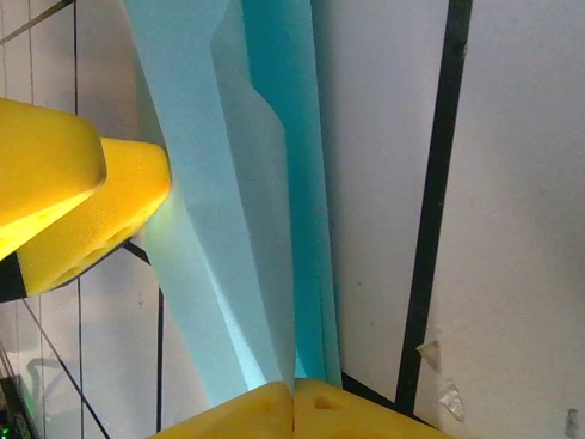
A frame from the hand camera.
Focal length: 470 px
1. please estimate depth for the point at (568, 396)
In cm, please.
Roughly 6.0 cm.
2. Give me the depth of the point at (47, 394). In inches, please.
Around 12.9 in.
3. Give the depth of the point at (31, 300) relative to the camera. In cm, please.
Depth: 34.7 cm.
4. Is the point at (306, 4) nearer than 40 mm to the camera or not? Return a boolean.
False
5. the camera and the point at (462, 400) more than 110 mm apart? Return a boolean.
False
